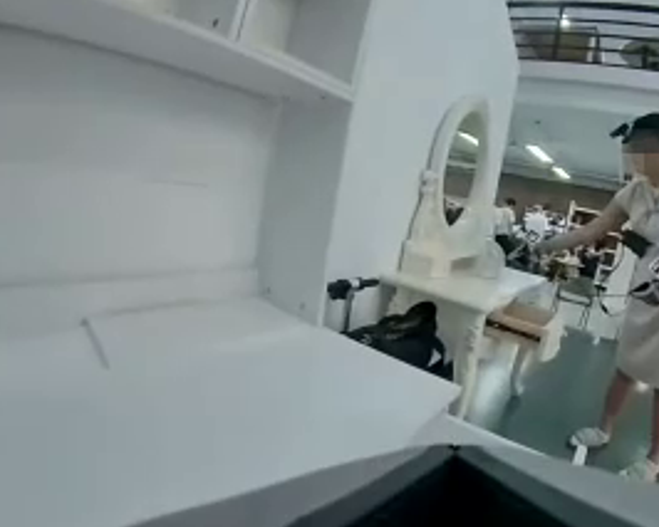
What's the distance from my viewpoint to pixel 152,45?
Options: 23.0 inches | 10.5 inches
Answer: 23.0 inches
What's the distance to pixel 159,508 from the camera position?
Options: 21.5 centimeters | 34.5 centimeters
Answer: 34.5 centimeters
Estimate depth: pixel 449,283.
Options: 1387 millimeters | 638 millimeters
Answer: 1387 millimeters
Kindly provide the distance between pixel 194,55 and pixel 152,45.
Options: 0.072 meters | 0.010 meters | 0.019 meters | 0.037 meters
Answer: 0.072 meters
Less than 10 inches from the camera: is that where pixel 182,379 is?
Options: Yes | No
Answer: No
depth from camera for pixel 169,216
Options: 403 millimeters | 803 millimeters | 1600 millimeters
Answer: 803 millimeters
